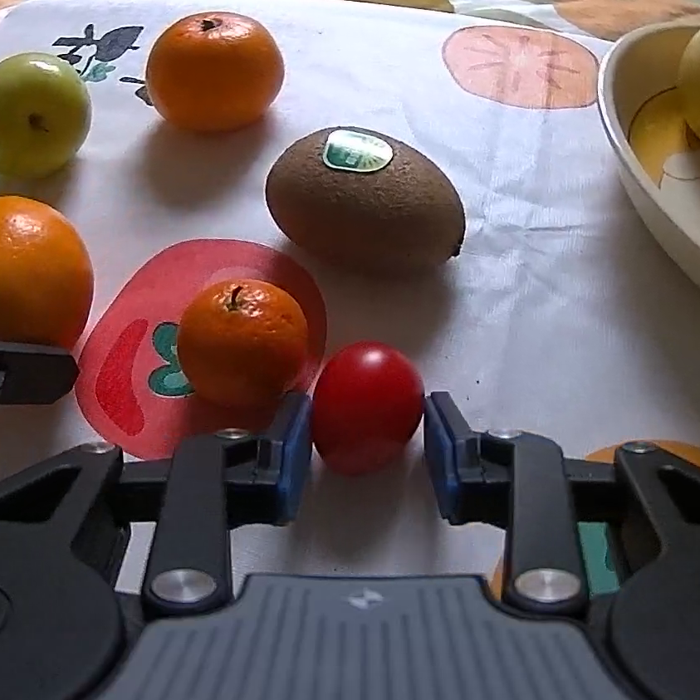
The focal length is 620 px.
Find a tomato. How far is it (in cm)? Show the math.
Pixel: (367, 410)
Edges: (311, 408), (423, 408)
Apparent size = 423 - 311 = 112 px
Real size ≈ 2.5 cm
Depth = focal length · real size / apparent size = 620 · 2.5 / 112 = 13.8 cm
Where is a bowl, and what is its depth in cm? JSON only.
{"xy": [645, 179], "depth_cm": 18.2}
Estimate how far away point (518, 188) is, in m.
0.230
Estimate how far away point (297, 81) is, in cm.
27.7
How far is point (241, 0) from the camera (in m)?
0.336
